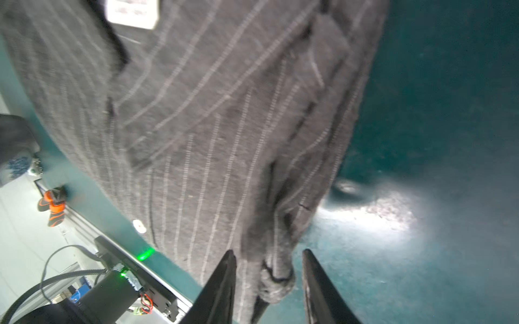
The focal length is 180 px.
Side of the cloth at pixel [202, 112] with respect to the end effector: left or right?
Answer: Left.
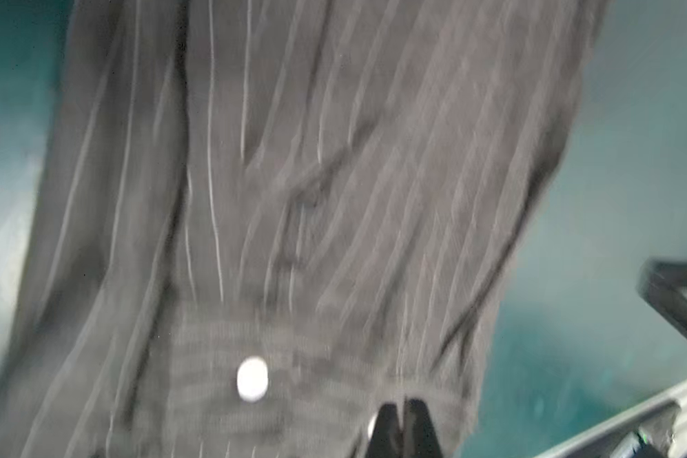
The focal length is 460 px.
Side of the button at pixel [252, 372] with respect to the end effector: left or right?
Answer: Left.
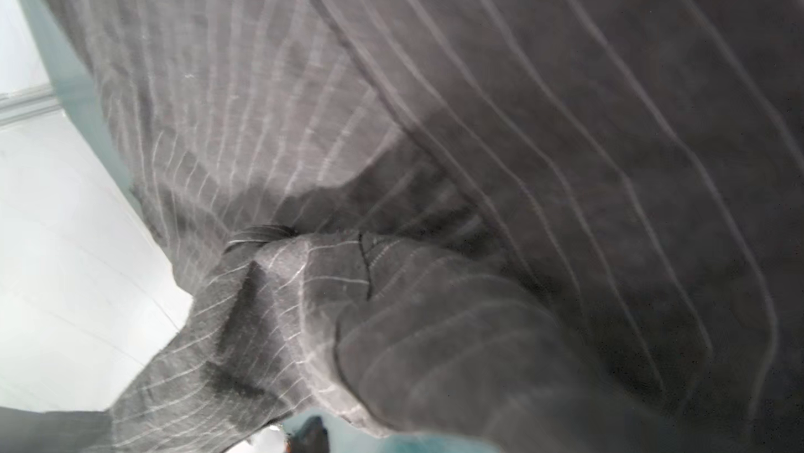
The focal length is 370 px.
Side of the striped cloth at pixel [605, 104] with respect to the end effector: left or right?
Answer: Right.
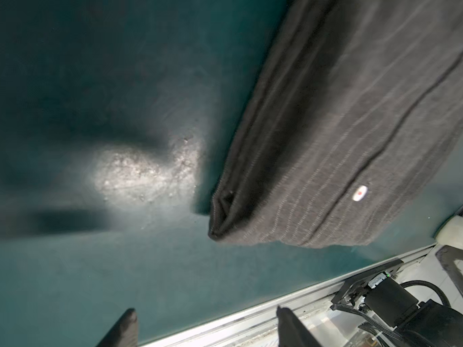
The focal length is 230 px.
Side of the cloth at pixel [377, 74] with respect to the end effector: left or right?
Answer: Right.
